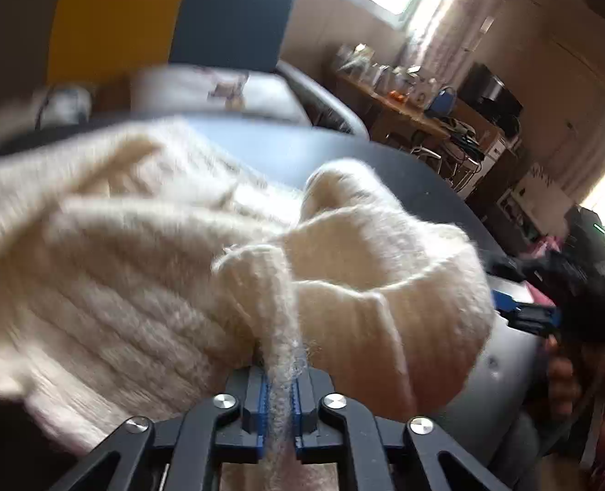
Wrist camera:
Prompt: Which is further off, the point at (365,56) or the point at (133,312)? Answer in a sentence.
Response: Ranking the point at (365,56) and the point at (133,312) by depth, the farther comes out as the point at (365,56).

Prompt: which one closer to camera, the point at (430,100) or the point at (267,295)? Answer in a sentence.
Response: Between the point at (430,100) and the point at (267,295), the one closer to the camera is the point at (267,295).

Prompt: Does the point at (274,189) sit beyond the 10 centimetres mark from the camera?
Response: Yes.

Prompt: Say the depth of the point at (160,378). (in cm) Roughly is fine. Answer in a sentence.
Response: In camera coordinates, the point at (160,378) has a depth of 12 centimetres.

